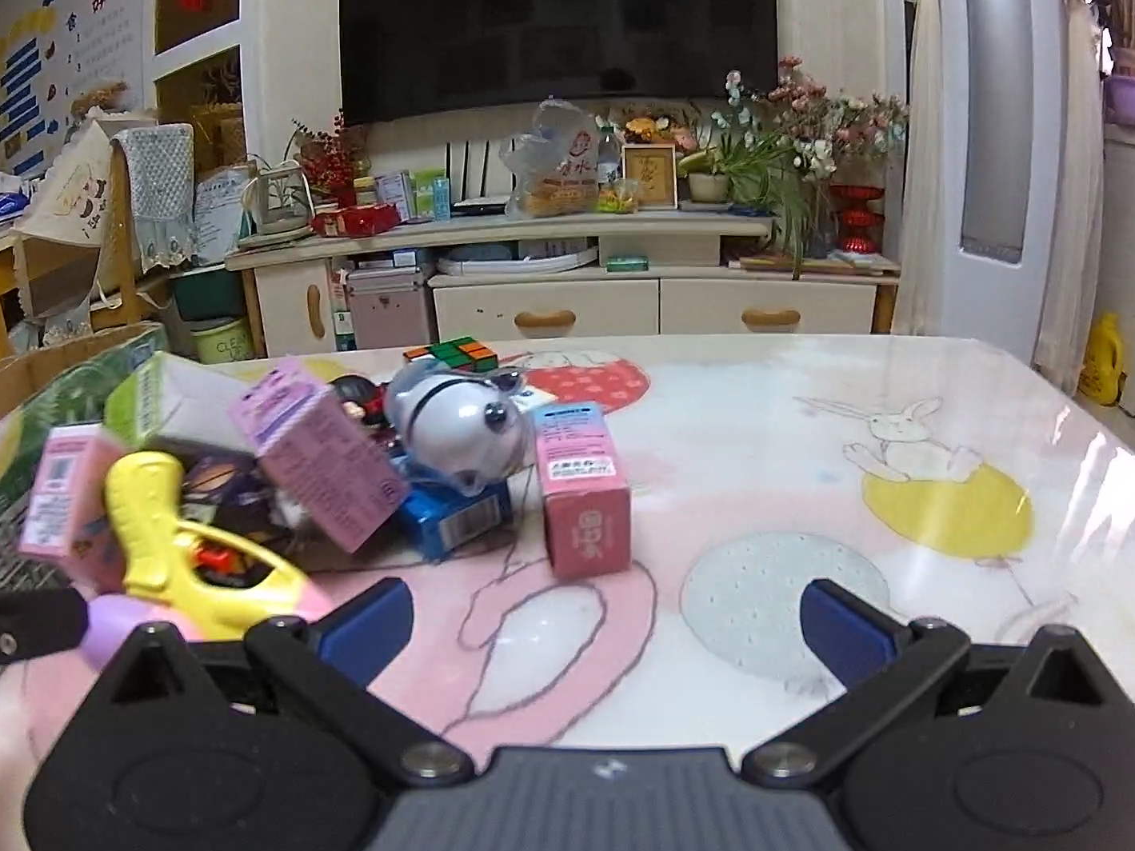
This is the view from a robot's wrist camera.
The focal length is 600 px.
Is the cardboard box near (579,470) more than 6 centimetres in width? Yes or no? No.
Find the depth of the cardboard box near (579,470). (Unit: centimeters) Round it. Approx. 24 centimetres.
